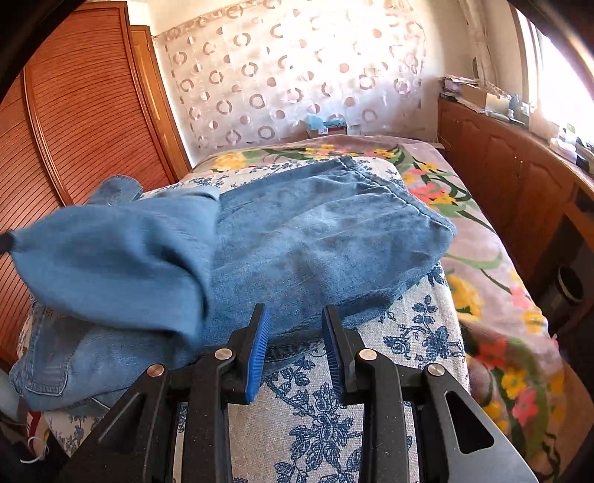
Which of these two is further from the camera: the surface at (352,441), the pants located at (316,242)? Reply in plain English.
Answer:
The pants located at (316,242) is further away.
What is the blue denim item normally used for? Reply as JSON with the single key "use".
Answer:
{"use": "worn as clothing on the legs"}
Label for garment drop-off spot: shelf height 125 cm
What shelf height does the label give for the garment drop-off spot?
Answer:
The label gives a shelf height of 125 cm.
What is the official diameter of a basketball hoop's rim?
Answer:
18 inches (about 46 cm)
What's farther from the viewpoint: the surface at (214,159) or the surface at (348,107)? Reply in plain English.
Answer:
I'd go with the surface at (348,107).
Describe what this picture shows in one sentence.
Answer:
A black gripper with blue pads on its fingertips is in front of a pair of blue denim pants, partly folded over on a surface covered with blue-and-white floral cloth in a bedroom.
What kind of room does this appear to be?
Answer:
It appears to be a bedroom.
